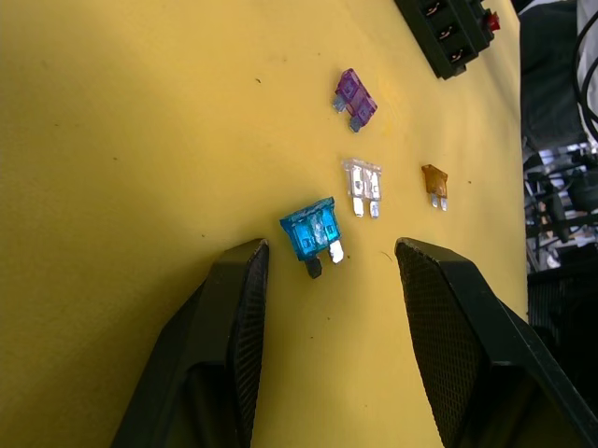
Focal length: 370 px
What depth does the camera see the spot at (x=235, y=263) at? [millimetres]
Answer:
The depth of the spot at (x=235, y=263) is 70 millimetres.
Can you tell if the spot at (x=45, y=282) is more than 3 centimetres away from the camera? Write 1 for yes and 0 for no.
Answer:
1
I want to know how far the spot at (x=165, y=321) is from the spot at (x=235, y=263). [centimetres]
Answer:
The straight-line distance between the spot at (x=165, y=321) and the spot at (x=235, y=263) is 2.0 centimetres.
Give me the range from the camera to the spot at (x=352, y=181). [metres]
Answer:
Along the camera's viewing axis, the spot at (x=352, y=181) is 0.125 metres out.
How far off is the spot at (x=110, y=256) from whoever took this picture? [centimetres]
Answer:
Seen from the camera, the spot at (x=110, y=256) lies at a depth of 6.9 centimetres.
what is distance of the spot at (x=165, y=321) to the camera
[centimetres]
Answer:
The depth of the spot at (x=165, y=321) is 7.4 centimetres.
